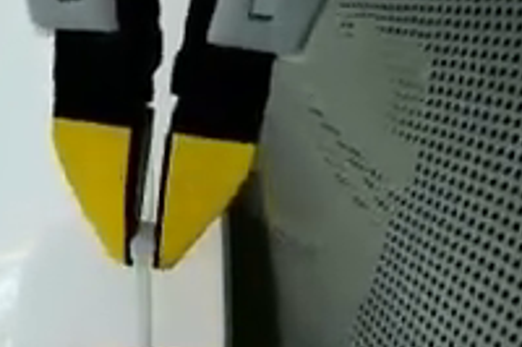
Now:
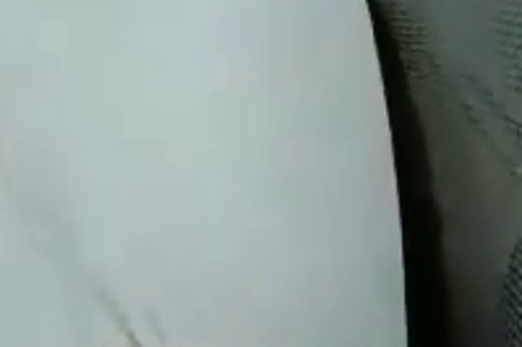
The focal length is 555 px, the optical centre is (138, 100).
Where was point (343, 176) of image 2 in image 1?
hidden
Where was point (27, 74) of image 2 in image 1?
out of view
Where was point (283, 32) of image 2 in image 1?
hidden
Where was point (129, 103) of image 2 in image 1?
out of view
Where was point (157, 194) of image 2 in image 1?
out of view
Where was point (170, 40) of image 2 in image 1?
[26, 59]
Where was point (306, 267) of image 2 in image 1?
[141, 301]
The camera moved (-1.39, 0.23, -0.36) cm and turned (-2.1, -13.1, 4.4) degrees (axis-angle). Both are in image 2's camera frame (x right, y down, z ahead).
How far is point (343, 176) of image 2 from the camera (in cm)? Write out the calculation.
In image 1: hidden, so can't triangulate
Estimated depth ≈ 23.8 cm
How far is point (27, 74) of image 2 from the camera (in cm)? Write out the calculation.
In image 1: out of view, so can't triangulate
Estimated depth ≈ 40.8 cm
